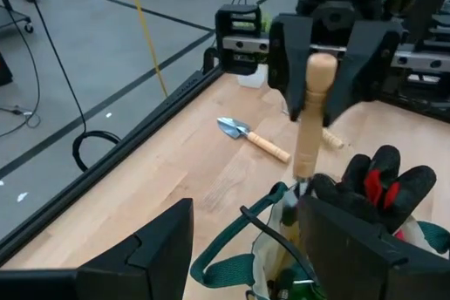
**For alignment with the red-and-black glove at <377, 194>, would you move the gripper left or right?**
right

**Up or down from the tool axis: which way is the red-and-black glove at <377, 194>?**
down

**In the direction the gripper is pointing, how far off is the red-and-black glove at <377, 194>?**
roughly 5.2 in

